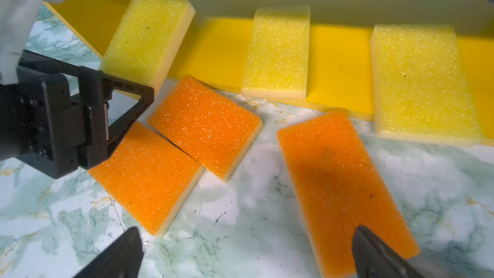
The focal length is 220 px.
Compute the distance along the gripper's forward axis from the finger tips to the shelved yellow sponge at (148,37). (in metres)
It's 0.183 metres.
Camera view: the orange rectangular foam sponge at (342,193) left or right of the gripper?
Hmm, right.
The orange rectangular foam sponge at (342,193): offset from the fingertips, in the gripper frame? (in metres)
It's 0.084 metres right, 0.046 metres down and 0.072 metres forward in the gripper's frame.
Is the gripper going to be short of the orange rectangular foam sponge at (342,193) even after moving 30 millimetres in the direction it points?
Yes.
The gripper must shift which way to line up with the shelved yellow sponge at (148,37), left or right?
I'm going with left.
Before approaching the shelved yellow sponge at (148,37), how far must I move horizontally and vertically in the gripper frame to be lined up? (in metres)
To line the gripper up with the shelved yellow sponge at (148,37) in its own frame, it should move 0.100 metres left and 0.053 metres up.
